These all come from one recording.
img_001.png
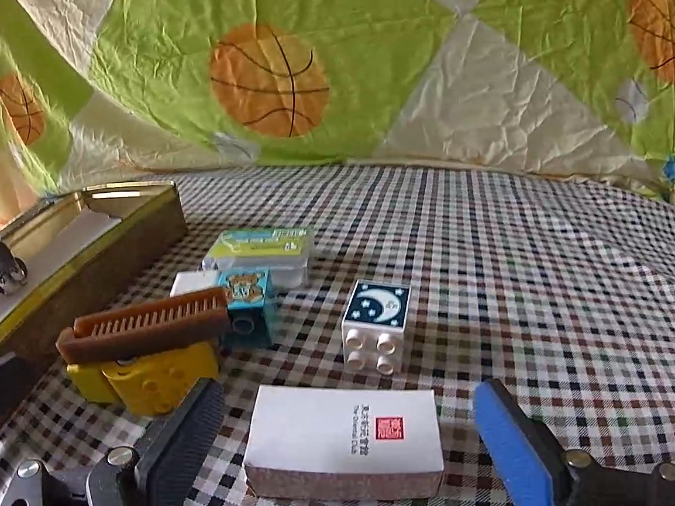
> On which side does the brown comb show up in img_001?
left
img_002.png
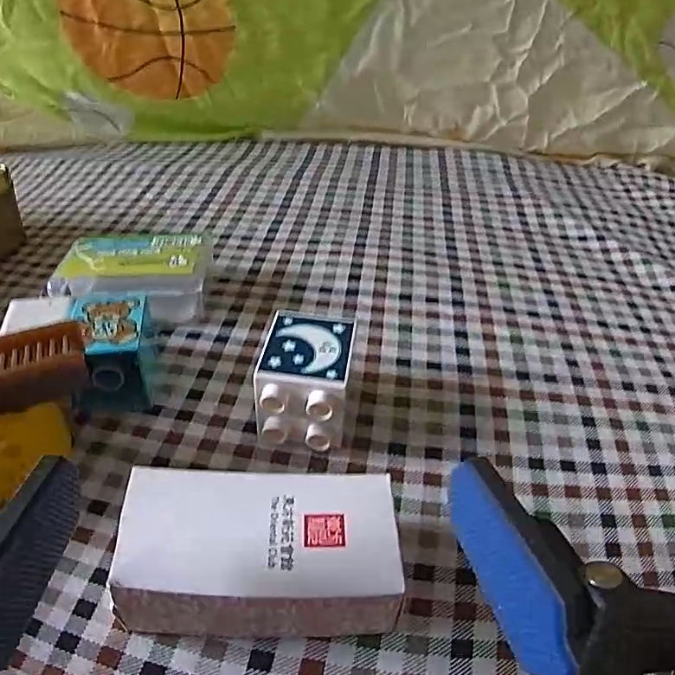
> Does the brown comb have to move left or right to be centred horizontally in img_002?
right
